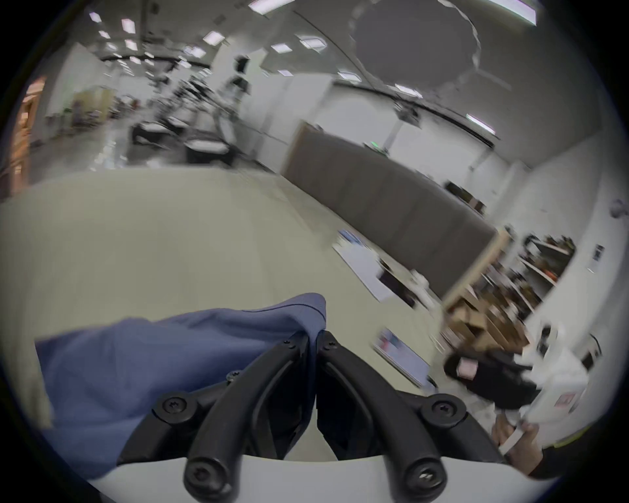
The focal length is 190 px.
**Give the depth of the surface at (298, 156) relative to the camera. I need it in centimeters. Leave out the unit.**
95.9

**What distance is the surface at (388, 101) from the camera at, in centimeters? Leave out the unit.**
506.5

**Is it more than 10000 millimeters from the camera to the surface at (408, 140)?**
nope

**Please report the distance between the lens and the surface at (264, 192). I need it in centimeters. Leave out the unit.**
72.6

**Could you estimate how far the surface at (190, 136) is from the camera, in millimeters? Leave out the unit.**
3163

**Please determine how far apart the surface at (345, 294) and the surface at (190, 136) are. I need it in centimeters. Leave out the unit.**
494.5

